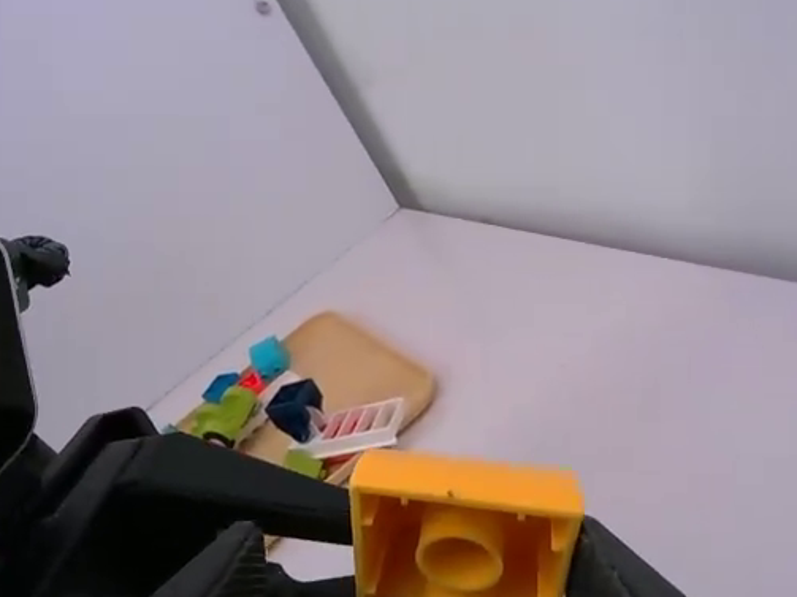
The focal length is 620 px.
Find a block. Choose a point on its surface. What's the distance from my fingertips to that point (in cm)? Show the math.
Where the fingertips would meet: at (413, 553), depth ≈ 9.5 cm
Block: at (468, 532), depth ≈ 8.8 cm
Forward = object depth − fingertip depth = 8.8 − 9.5 = -0.7 cm
Right of the fingertips ≈ 0.8 cm
Down from the fingertips ≈ -0.6 cm
Distance = √(forward² + right² + down²) = √((-0.7)² + 0.8² + (-0.6)²) = 1.2 cm
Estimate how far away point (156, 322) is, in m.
0.738
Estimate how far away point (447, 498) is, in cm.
8.4
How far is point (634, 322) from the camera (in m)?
0.453
